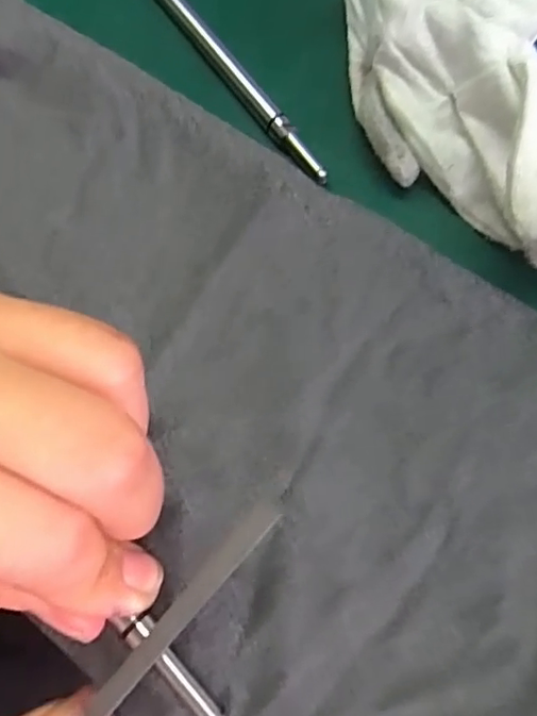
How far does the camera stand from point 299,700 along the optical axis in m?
0.135

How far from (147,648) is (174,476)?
3.7 centimetres

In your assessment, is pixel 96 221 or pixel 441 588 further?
pixel 96 221

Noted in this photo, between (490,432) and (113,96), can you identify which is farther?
(113,96)

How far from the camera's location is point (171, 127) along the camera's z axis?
7.33 inches

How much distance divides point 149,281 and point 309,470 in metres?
0.070

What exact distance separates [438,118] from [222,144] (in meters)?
0.067

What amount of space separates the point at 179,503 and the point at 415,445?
0.061 m

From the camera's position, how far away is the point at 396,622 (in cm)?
14.3

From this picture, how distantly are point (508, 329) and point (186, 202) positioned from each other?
0.100m

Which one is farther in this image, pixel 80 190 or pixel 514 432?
pixel 80 190

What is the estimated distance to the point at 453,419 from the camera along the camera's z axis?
0.526 ft

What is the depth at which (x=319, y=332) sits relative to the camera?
0.167 meters

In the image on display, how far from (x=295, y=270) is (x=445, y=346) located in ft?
0.151

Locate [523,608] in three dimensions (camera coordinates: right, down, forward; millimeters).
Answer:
(57, 56, 144)

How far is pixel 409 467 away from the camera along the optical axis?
6.10 inches

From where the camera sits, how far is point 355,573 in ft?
0.476

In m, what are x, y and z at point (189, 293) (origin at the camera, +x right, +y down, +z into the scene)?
(-0.023, -0.019, 0.172)

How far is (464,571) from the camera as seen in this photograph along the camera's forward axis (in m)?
0.147

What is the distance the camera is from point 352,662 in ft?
0.457

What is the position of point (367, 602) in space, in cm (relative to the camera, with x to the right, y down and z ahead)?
(2.2, 5.5, 14.4)
